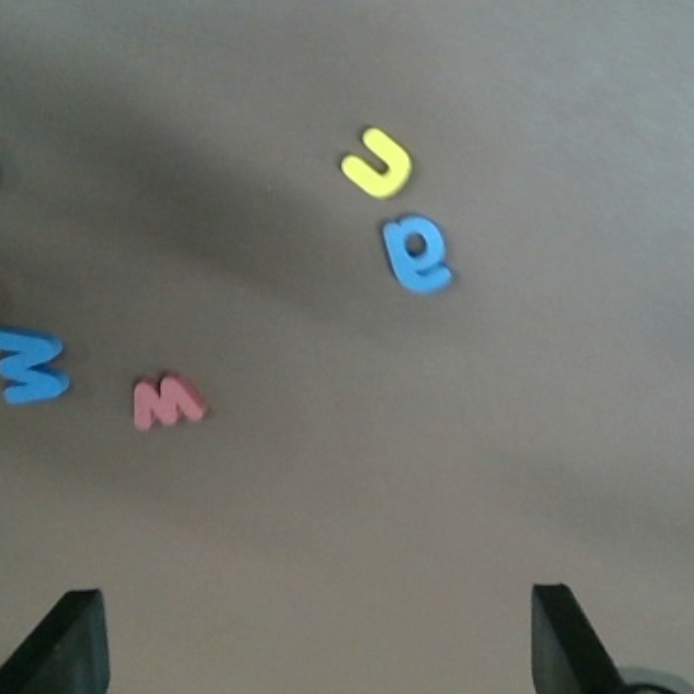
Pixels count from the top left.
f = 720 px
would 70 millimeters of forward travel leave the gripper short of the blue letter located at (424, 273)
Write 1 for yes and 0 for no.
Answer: 1
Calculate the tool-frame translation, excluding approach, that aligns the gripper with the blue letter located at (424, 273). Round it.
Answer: 4 centimeters right, 7 centimeters up
